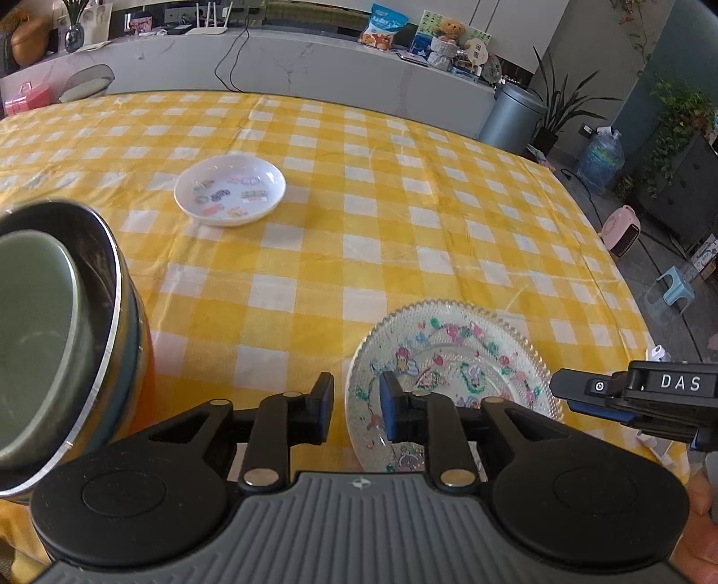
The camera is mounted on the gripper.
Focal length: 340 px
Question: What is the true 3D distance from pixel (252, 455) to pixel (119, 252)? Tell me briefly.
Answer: About 9.0 centimeters, straight-line.

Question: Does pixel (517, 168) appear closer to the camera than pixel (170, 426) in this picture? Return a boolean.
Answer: False

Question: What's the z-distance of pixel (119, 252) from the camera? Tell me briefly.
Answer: Its depth is about 10.0 centimeters.

